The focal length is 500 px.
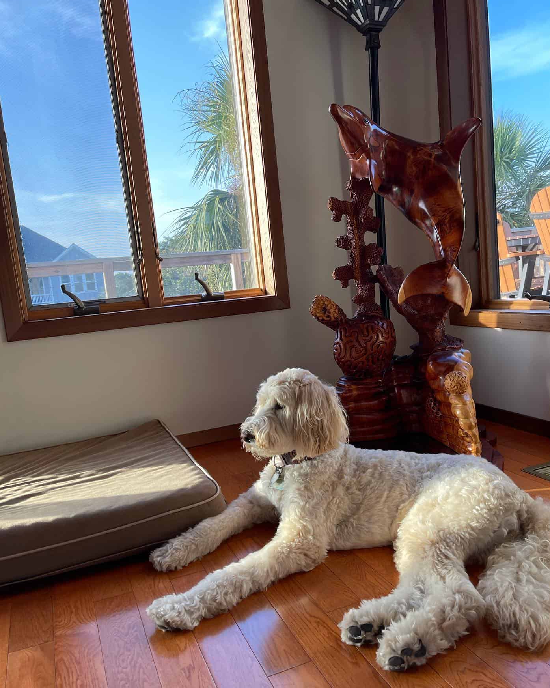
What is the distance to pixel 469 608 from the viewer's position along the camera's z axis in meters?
1.21

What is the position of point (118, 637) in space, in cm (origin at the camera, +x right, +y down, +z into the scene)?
(-43, 80, 138)

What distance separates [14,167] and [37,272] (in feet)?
1.84

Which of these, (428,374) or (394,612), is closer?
(394,612)

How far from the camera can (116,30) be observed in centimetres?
274

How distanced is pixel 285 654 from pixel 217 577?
0.96 ft

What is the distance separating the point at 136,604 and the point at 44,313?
1751mm

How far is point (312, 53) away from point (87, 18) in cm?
129

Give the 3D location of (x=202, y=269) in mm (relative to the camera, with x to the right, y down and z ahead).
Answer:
(-448, -462, 3103)

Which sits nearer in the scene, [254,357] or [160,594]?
[160,594]

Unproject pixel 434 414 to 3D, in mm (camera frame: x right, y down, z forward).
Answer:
(698, 308, 2196)

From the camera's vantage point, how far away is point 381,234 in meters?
2.80

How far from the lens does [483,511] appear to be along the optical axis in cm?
139

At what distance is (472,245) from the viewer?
119 inches

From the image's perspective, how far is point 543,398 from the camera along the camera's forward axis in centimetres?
262

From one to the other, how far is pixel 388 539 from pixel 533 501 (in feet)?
1.55

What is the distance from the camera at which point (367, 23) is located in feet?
9.04

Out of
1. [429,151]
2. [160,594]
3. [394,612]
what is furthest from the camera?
[429,151]

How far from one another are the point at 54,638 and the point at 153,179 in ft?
7.78

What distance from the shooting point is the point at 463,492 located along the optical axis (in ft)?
4.74

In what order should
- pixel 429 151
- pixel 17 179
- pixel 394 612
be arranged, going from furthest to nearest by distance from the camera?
pixel 17 179
pixel 429 151
pixel 394 612

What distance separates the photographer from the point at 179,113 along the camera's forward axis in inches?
118

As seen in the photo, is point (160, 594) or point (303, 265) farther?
point (303, 265)
